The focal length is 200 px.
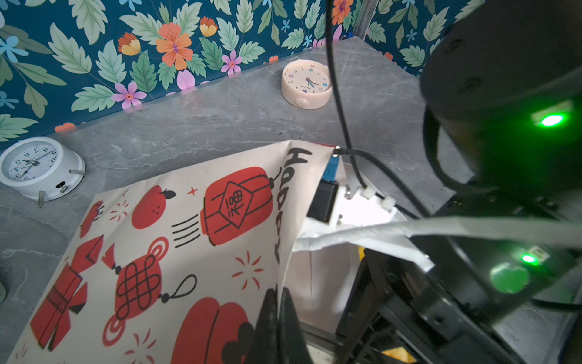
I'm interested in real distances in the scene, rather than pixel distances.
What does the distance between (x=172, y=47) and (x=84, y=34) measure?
0.138 m

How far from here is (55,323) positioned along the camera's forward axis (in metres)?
0.198

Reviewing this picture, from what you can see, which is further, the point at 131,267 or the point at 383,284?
the point at 131,267

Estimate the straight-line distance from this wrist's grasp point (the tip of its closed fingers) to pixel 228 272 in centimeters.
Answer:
6.1

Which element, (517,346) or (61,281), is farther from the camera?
(517,346)

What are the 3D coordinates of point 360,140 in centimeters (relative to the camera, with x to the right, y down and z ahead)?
(17.5, -8.8, 44.0)

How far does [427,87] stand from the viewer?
0.088m

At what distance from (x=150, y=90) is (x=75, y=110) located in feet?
0.462

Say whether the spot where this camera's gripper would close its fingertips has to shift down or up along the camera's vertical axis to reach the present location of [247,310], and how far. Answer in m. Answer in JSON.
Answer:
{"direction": "down", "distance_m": 0.021}

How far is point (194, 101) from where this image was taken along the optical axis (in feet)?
1.491

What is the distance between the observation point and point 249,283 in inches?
5.21

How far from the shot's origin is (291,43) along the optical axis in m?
0.585

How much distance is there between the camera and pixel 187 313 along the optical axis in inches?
5.65

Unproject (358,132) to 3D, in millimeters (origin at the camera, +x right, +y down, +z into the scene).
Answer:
(175, -109, 451)

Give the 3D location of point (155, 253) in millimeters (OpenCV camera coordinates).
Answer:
(-112, 58, 185)

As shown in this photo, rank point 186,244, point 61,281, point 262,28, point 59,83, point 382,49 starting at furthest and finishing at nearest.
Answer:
1. point 382,49
2. point 262,28
3. point 59,83
4. point 61,281
5. point 186,244

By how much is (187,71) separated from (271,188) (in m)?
0.451

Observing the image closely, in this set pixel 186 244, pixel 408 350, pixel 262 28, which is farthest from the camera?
pixel 262 28

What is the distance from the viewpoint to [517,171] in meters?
0.081

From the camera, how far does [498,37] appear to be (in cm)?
7.0

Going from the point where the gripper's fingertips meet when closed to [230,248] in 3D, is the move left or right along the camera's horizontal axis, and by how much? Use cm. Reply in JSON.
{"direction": "left", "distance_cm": 3.6}

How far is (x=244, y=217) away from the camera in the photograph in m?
0.160

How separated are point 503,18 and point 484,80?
0.080 feet

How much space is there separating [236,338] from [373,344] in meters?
0.092

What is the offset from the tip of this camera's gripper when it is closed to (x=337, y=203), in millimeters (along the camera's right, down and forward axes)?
(38, -39, 38)

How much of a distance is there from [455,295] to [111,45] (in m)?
0.555

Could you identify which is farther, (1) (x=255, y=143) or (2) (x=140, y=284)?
(1) (x=255, y=143)
